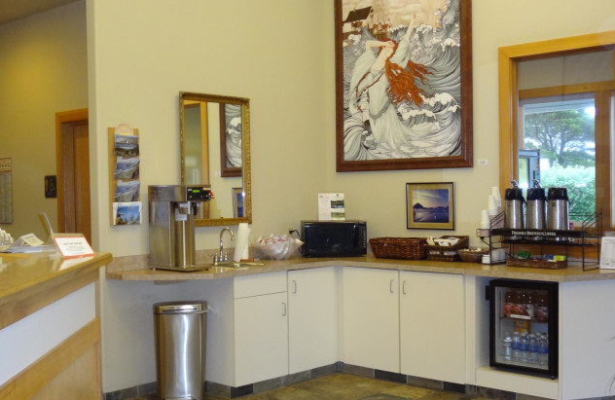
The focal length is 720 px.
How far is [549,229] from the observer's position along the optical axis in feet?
15.9

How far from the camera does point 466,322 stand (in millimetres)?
4874

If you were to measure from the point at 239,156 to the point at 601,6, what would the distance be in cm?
273

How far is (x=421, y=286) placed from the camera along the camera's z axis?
5066 mm

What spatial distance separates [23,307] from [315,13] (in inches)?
188

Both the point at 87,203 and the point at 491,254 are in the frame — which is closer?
the point at 491,254

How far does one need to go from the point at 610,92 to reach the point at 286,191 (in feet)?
8.30

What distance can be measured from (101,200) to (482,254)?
2.66 meters

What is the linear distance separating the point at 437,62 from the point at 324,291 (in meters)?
1.97

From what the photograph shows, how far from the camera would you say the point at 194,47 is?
17.2 ft

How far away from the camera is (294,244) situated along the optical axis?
5.62 m

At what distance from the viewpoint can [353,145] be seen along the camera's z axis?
611 cm

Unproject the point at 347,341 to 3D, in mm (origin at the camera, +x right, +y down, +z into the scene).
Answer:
(308, 1079, 5488)

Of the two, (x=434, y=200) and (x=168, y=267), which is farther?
(x=434, y=200)

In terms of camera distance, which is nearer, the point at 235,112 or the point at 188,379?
the point at 188,379

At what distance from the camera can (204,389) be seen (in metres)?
4.88

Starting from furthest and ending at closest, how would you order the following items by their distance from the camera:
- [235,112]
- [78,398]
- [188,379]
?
[235,112] → [188,379] → [78,398]

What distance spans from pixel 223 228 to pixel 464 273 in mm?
1796

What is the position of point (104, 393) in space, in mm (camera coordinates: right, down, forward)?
(-1346, 1285, 4694)

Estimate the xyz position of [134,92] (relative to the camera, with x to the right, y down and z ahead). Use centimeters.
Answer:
(-118, -73, 486)

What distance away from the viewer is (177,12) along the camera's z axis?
16.9ft

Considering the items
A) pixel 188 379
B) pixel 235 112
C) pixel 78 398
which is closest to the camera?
pixel 78 398

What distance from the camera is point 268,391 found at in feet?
16.5
